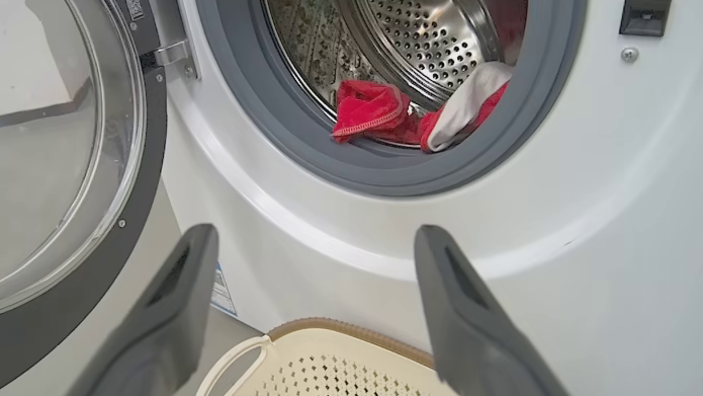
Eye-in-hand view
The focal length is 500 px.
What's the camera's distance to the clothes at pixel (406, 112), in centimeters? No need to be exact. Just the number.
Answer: 53
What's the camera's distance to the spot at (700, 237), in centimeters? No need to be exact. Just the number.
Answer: 32
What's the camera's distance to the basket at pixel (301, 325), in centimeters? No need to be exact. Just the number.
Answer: 56
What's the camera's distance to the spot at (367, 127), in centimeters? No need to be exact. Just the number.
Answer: 51
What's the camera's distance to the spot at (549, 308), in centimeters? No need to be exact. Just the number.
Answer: 41
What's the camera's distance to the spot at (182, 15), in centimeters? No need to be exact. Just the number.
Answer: 49
